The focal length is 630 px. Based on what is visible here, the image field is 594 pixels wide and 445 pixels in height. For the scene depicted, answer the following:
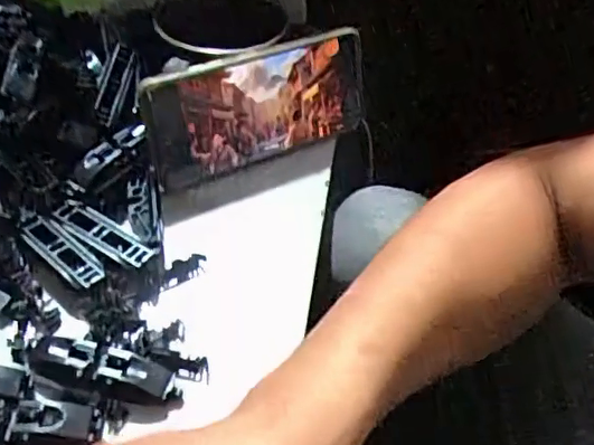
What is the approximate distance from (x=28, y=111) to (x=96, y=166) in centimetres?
6.2

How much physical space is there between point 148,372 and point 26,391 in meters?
0.059

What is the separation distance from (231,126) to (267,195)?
0.172 ft

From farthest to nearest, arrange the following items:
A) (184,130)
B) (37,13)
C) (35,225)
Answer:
(37,13), (184,130), (35,225)

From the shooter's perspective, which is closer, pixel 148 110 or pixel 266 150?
pixel 148 110

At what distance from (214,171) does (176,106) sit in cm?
5.4

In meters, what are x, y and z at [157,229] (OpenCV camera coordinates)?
(-0.085, 0.004, 0.386)

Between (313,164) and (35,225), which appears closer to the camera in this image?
(35,225)

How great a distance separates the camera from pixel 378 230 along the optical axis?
0.426 meters

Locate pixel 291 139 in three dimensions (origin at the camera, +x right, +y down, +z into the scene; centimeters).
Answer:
(-0.4, -6.0, 45.7)

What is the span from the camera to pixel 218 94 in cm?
41.7

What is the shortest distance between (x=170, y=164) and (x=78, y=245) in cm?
8.5

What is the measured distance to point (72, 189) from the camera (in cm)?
39.2

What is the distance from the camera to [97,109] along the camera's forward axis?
0.436 m

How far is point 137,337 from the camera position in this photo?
1.123 feet

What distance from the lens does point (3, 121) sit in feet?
1.322

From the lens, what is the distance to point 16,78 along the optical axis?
413 millimetres

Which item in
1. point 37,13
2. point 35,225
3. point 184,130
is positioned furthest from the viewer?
point 37,13

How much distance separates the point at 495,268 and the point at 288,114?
19.2 centimetres

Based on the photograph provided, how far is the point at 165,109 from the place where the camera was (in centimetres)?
40.4

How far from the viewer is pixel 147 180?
1.343 feet

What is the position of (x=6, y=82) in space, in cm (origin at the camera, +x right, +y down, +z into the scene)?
(-18.8, -9.1, 41.3)
